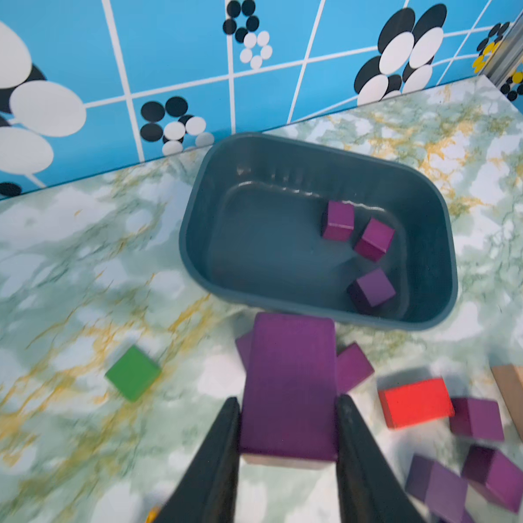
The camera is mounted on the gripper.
Physically, the orange block at column 414, row 404 is about 6.4cm in length.
The real-world width of the long purple brick at column 289, row 423 is close to 2.9cm.
The depth at the long purple brick at column 289, row 423 is 8.8cm.
In this image, the depth of the orange block at column 414, row 404 is roughly 26.1cm.
